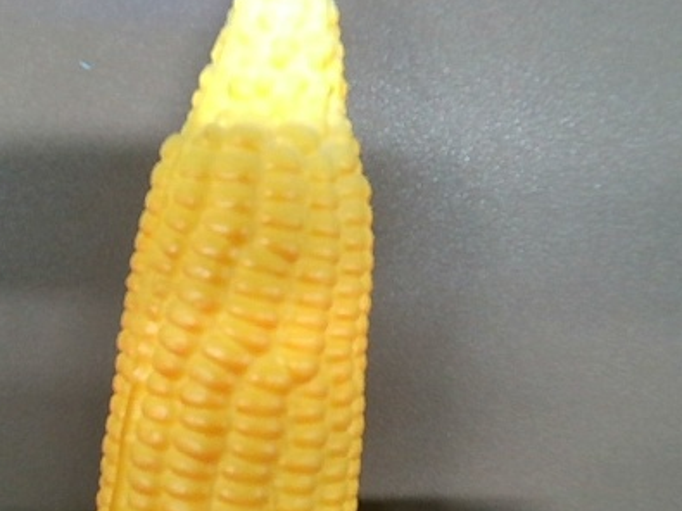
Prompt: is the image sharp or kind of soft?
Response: A bit soft and grainy

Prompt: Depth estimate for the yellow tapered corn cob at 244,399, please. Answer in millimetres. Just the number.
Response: 107

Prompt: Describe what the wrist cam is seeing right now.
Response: A yellow corn cob fills much of the view, running from the top edge to the bottom edge and narrowing towards the top. The narrow end is brightly lit and paler than the rest. The background is plain grey with some soft shadows.

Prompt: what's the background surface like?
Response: It's a plain grey surface with a slight sheen.

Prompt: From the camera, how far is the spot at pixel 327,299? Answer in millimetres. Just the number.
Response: 111

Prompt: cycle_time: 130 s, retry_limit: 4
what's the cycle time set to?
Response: 130 s

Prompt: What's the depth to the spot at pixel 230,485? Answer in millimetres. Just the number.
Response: 108

